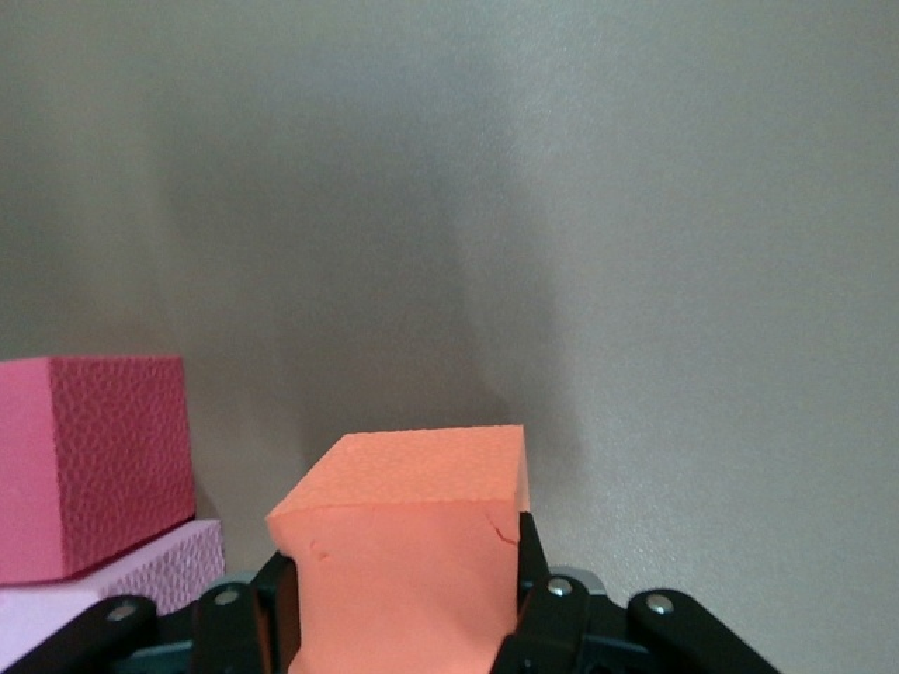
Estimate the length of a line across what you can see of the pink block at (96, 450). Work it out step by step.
Actual size ≈ 5.9 cm
Endpoints: (96, 357), (96, 563)
Size in the image = 563 - 357 = 206 px
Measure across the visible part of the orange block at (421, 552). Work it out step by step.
Actual size ≈ 5.2 cm
Endpoints: (294, 558), (517, 548)
Size in the image = √((517 - 294)² + (558 - 548)²) = 223 px
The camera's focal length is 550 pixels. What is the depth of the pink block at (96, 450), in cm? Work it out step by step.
Depth = focal length · actual size / size in the image = 550 · 5.9 / 206 = 15.8 cm
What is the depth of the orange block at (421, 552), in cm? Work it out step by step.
Depth = focal length · actual size / size in the image = 550 · 5.2 / 223 = 12.8 cm
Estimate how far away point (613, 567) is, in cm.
18.7
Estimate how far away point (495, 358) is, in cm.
19.3
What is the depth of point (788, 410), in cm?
18.2
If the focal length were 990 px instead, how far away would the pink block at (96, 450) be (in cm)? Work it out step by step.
Depth = focal length · actual size / size in the image = 990 · 5.9 / 206 = 28.4 cm
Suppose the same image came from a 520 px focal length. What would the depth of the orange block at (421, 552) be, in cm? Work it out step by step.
Depth = focal length · actual size / size in the image = 520 · 5.2 / 223 = 12.1 cm
